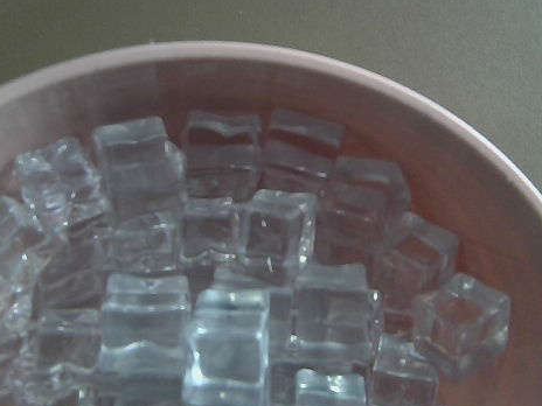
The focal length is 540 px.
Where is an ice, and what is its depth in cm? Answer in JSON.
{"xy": [459, 333], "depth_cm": 16.9}
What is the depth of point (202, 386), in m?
0.159
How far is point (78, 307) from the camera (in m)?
0.165
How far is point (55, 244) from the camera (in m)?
0.162
